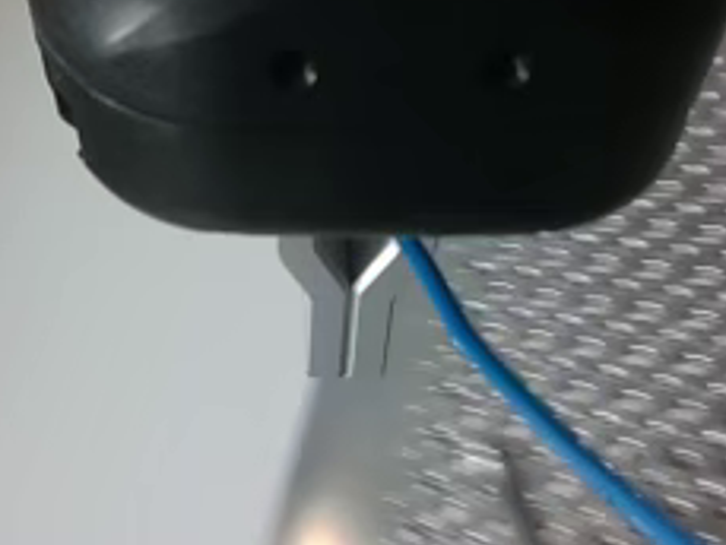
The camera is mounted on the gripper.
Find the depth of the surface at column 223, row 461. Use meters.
0.422 m.
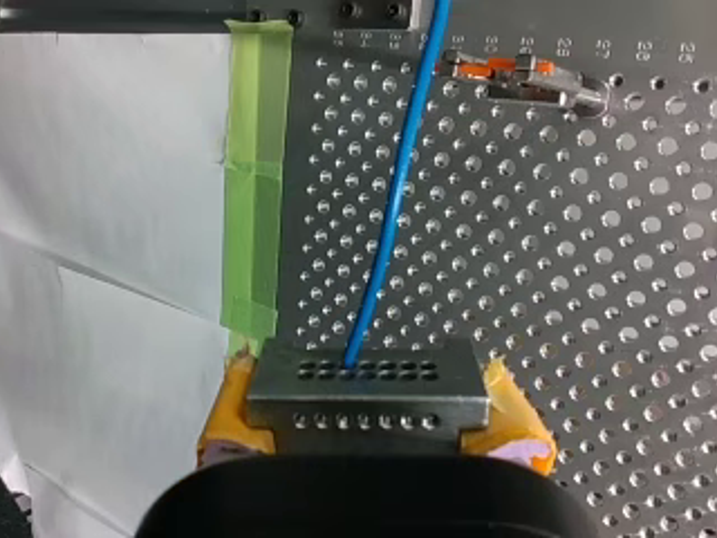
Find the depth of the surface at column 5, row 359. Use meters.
0.684 m.
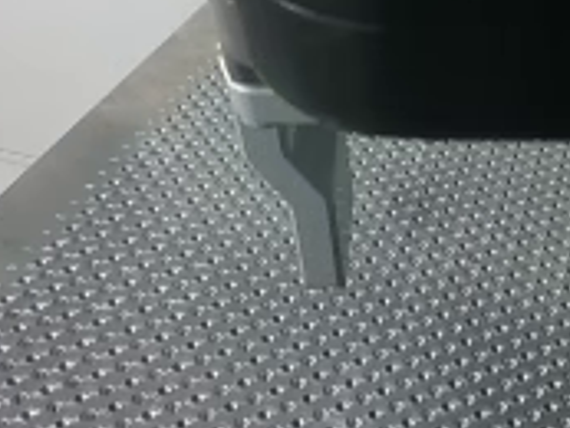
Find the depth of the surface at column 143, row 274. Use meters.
0.678 m.
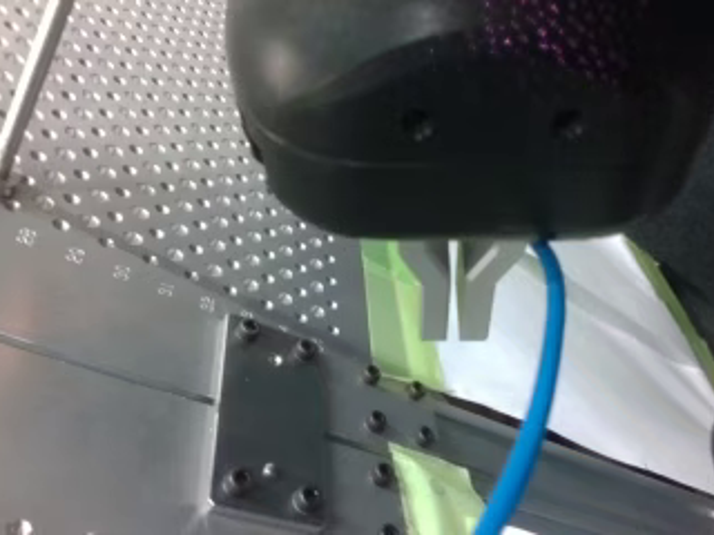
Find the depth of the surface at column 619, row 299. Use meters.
0.660 m.
